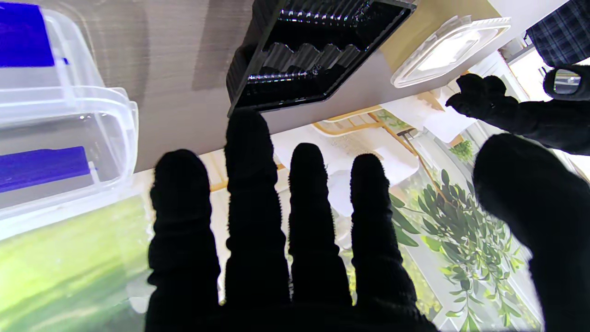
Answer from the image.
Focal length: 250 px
* **larger camera distance the spot at pixel <570, 79> or the spot at pixel <424, 192>:** the spot at pixel <424, 192>
* **the spot at pixel <58, 77> distance from lens:** 0.109 m
* **the spot at pixel <25, 32>/the spot at pixel <397, 227> farther from lens:** the spot at pixel <397, 227>
